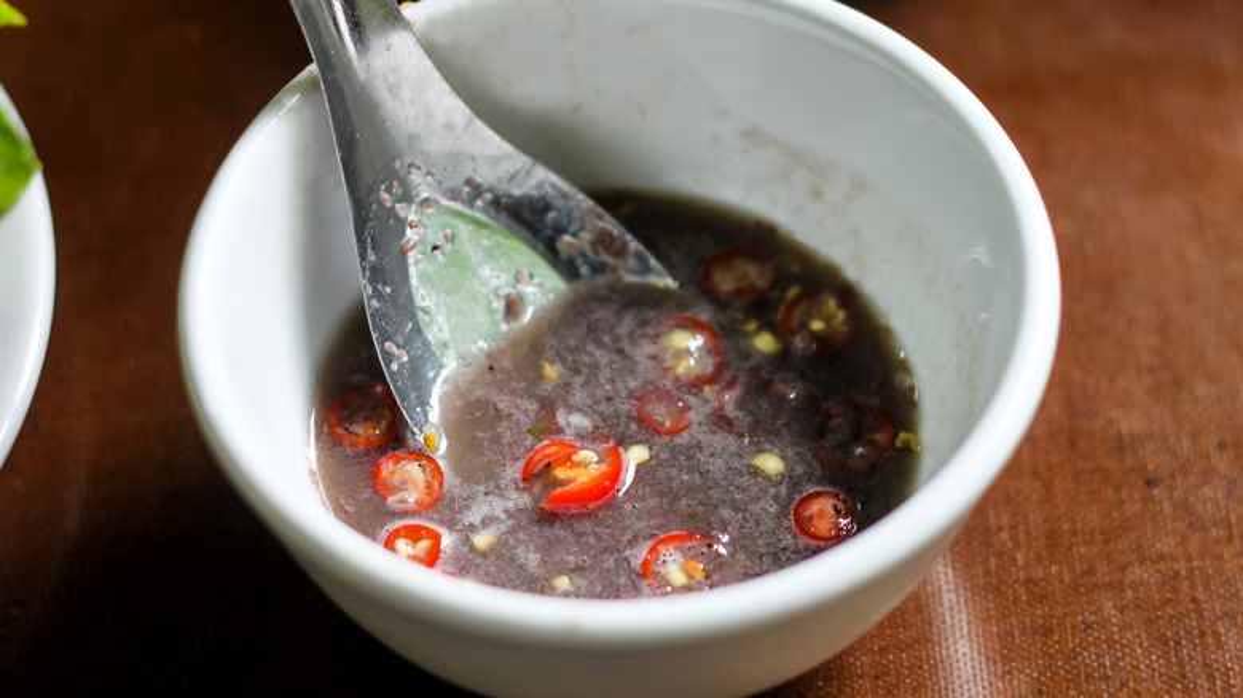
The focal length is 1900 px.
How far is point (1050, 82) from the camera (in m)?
0.30
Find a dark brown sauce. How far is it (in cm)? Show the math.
Location: (606, 413)
Edge pixels: (324, 490), (907, 365)
Size in pixels = sqrt((907 - 324)^2 + (490 - 365)^2) = 596 px
Real size ≈ 7.3 cm
Distance from the camera = focal length * real size / size in pixels = 1900 * 7.3 / 596 = 23.3 cm
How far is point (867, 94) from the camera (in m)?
0.24
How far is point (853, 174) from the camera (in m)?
0.25
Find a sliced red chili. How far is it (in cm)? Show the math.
Location: (576, 475)
Edge pixels: (523, 470), (620, 478)
Size in pixels = sqrt((620 - 523)^2 + (478 - 470)^2) = 97 px
Real size ≈ 1.2 cm
Distance from the camera = focal length * real size / size in pixels = 1900 * 1.2 / 97 = 23.5 cm
